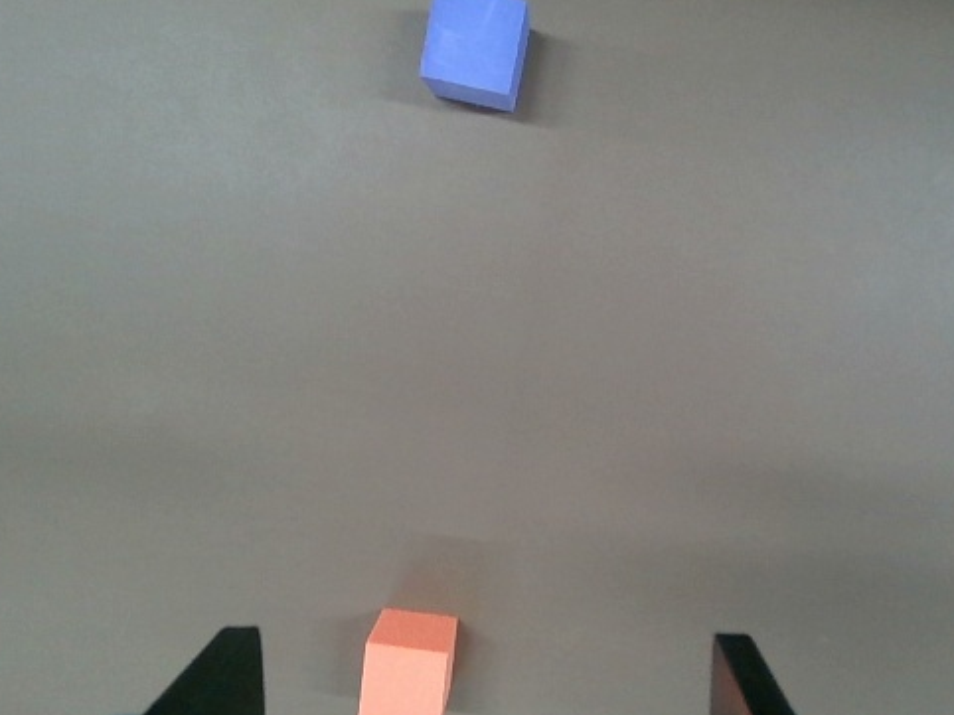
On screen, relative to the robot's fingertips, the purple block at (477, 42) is higher.
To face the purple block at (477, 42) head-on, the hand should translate 2.9 centimetres left and 23.0 centimetres up.
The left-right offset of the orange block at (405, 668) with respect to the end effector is 8.7 centimetres left.
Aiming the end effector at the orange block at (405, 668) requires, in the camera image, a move down.
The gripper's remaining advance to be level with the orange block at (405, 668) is 37.2 centimetres.
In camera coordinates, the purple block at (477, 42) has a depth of 49.1 centimetres.
